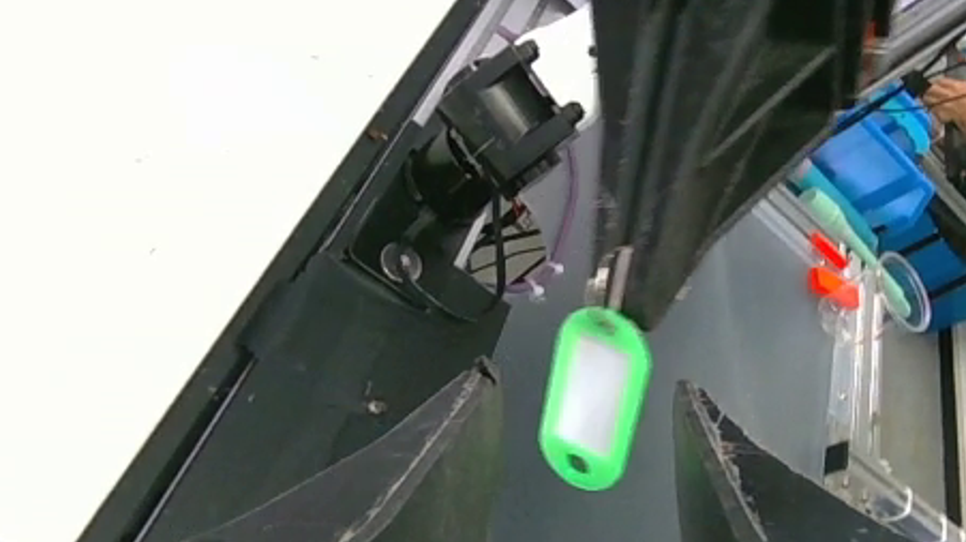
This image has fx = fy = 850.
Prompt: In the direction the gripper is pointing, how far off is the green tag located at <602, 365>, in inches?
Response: 0.9 in

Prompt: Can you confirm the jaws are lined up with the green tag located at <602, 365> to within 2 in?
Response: Yes

